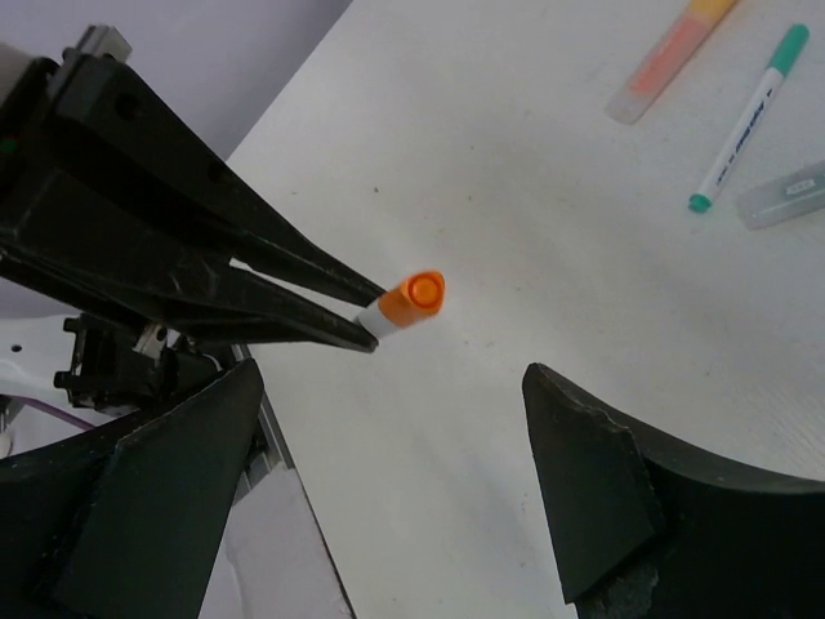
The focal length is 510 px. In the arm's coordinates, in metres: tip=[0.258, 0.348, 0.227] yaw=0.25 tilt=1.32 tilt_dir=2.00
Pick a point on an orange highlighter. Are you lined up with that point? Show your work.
Orange highlighter: pixel (670, 58)
Spot straight below the gripper: (588, 450)
Gap right in the picture ≈ 0.090 m
Gap up in the picture ≈ 0.245 m
Picture right, in the arm's axes = (cos(yaw), sin(yaw)) = (cos(0.25), sin(0.25)) = (0.969, 0.247)
Picture up, in the arm's axes = (-sin(yaw), cos(yaw)) = (-0.247, 0.969)
Move = gap right * picture right + gap up * picture up = 0.090 * (0.969, 0.247) + 0.245 * (-0.247, 0.969) = (0.027, 0.260) m
Goal = tip + move = (0.258, 0.348) + (0.027, 0.260) = (0.285, 0.608) m
Length of the move = sqrt(0.027^2 + 0.260^2) = 0.261 m
Lined up (within 0.02 m)? 0.261 >= 0.02, so no
